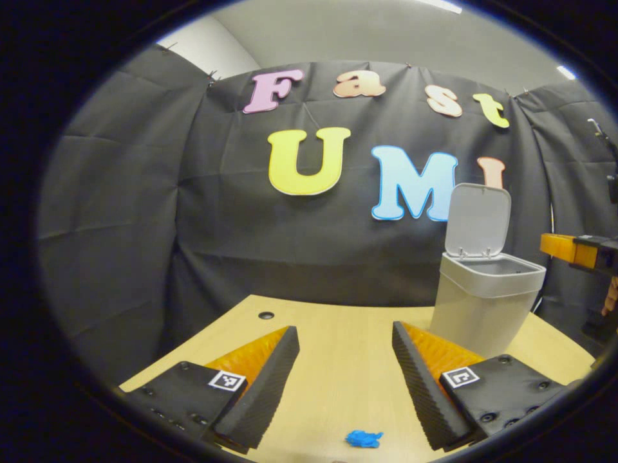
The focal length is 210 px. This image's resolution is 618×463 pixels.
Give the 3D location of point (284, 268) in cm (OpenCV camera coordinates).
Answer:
(-10.2, 17.2, 83.3)

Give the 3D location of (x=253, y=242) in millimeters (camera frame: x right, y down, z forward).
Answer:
(-237, 52, 850)

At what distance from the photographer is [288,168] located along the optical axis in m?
0.81

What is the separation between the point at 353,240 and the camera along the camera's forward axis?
779 millimetres

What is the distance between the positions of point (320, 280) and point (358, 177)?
1.615ft

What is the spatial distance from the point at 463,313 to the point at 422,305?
0.51 metres

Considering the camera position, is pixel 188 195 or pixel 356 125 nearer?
pixel 356 125

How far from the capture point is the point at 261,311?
0.71 meters

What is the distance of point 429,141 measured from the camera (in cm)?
70.4

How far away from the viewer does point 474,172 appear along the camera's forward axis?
674 millimetres

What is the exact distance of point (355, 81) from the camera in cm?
74.7

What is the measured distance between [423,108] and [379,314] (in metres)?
1.05

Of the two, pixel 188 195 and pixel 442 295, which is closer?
pixel 442 295

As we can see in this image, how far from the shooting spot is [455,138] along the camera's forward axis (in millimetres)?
678

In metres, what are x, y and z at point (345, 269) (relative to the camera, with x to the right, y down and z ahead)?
(0.142, 0.172, 0.790)

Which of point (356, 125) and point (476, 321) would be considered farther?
point (356, 125)

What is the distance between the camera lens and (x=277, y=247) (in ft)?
2.73

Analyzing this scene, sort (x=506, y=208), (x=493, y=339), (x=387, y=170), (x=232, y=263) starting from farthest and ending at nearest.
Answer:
(x=232, y=263) > (x=387, y=170) > (x=506, y=208) > (x=493, y=339)

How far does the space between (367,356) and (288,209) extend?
64.9cm

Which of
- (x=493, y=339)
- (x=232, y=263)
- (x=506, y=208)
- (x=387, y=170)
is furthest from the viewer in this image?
(x=232, y=263)

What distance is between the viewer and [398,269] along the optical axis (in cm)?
75.1

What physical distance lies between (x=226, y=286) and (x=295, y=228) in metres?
0.46

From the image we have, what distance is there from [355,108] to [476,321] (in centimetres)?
97.1
